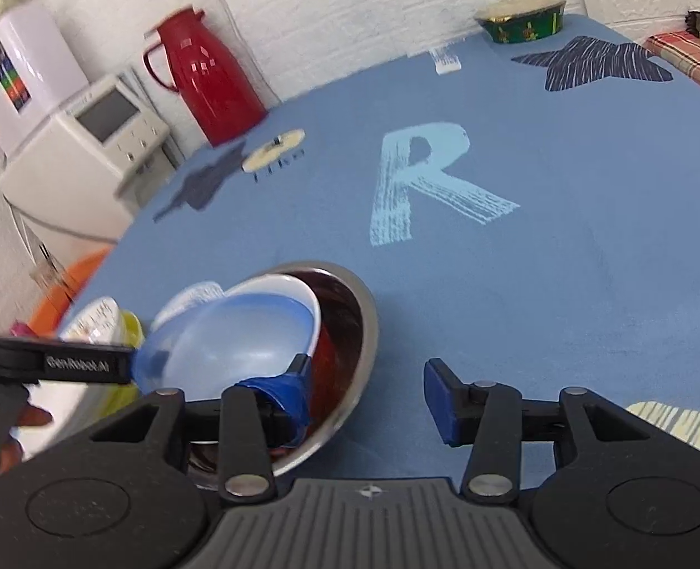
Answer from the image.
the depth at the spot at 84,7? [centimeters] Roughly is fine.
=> 66
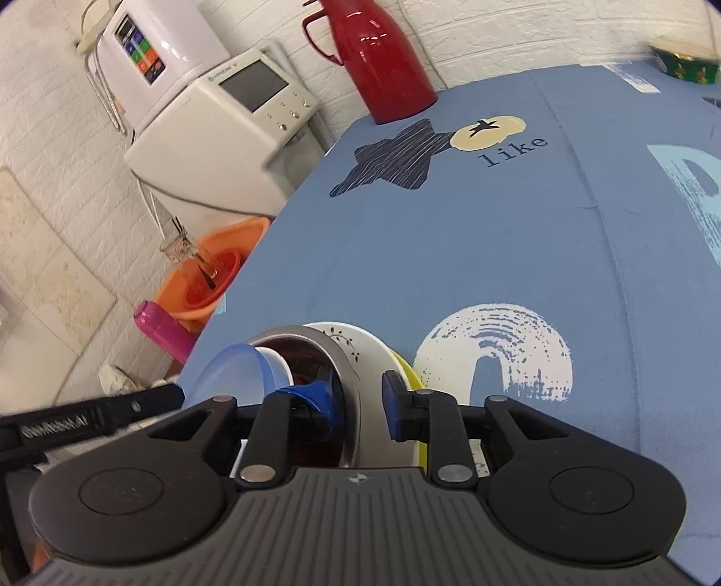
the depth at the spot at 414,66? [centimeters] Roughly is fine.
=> 50
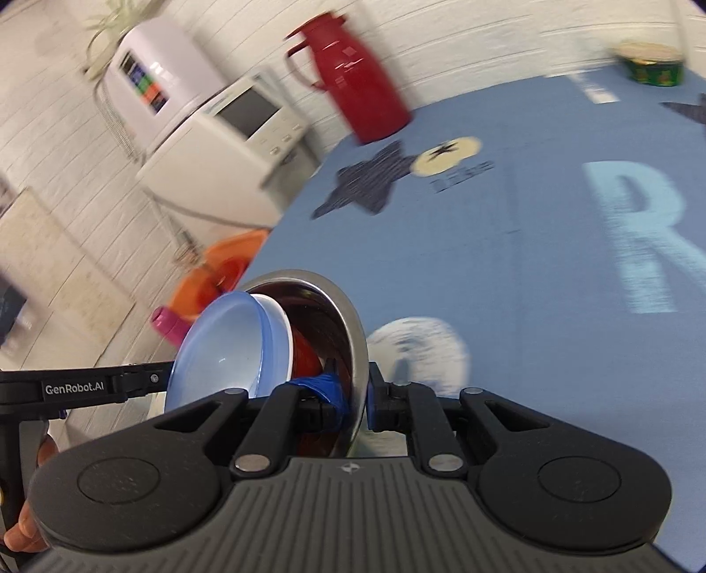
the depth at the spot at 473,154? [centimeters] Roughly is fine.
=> 40
